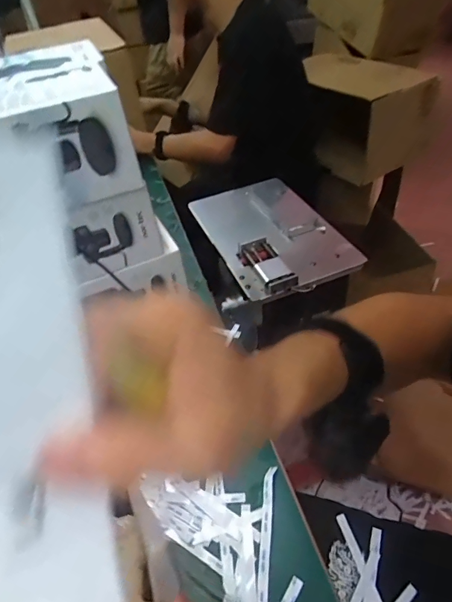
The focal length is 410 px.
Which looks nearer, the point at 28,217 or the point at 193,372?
the point at 28,217

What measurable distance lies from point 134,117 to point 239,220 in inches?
21.09

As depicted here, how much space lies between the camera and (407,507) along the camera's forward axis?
106.1 cm

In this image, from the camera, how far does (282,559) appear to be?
0.41 meters

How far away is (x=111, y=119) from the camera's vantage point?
441mm

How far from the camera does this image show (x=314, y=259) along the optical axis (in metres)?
0.70

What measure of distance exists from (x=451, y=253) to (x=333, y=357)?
161.8 cm

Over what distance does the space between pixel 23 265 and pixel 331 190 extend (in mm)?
1378

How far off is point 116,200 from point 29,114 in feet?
0.43

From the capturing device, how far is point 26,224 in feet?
0.41

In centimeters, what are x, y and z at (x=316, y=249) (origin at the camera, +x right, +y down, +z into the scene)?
(15.4, -8.8, 70.8)

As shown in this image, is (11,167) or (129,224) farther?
(129,224)

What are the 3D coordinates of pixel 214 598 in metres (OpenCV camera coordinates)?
(-0.010, 0.279, 0.387)

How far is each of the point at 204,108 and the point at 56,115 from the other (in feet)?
4.67

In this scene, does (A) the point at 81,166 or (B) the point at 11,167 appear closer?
(B) the point at 11,167

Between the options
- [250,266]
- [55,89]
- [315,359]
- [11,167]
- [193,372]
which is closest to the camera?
[11,167]

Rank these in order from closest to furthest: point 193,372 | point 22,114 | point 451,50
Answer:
point 193,372 < point 22,114 < point 451,50

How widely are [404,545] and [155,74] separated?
6.349ft

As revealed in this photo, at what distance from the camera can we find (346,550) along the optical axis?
0.47 m

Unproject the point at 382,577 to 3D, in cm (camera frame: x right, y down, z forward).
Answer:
(16.8, 29.8, 44.4)

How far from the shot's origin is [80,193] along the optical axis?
494 millimetres

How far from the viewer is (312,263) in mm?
685

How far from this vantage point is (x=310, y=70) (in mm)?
1313
